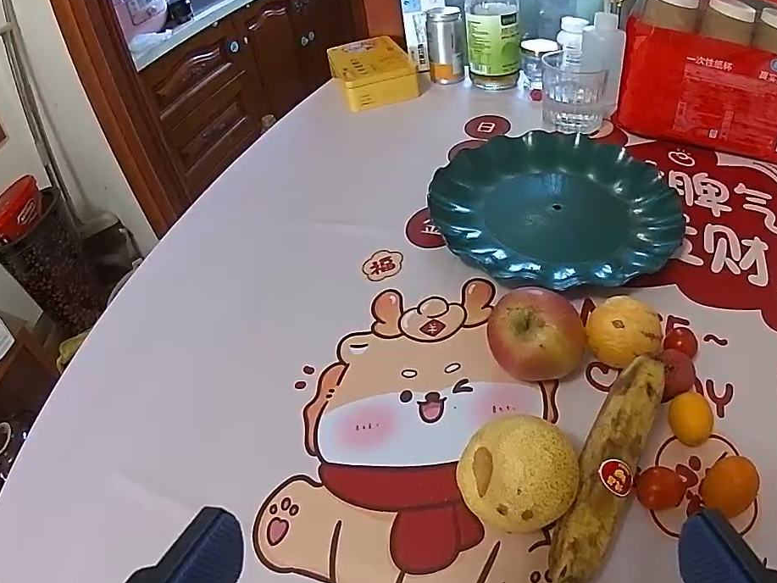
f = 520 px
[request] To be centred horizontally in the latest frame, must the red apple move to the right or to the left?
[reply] Left
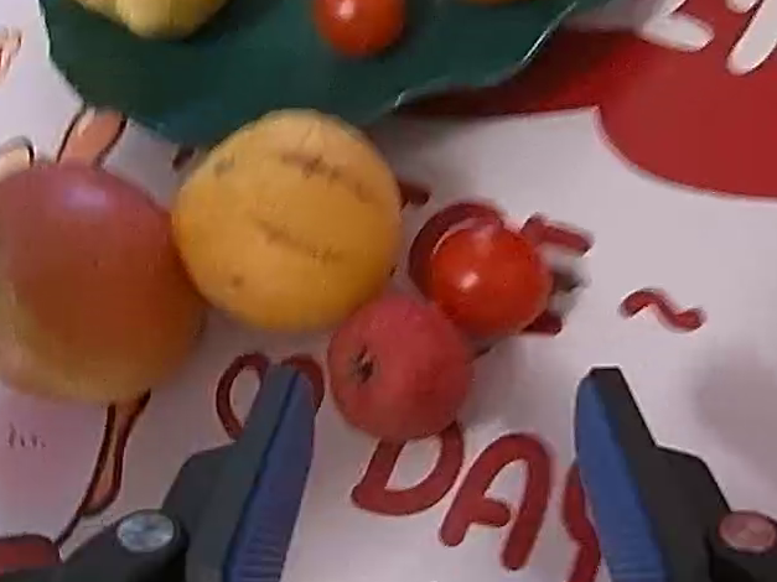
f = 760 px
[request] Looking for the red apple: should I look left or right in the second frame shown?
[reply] Left
